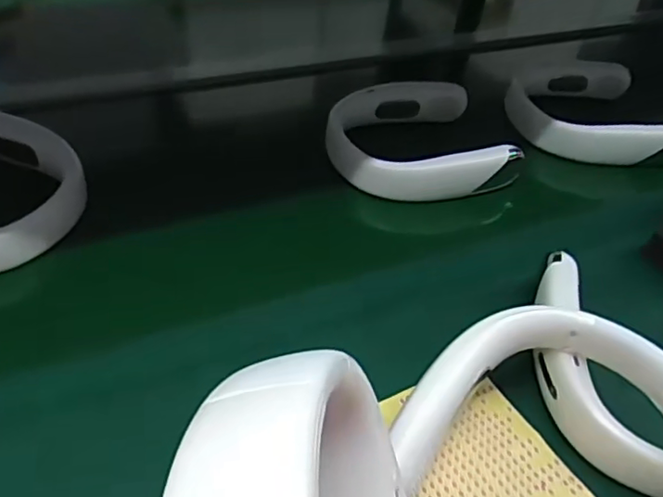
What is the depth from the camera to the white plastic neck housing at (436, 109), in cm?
70.4
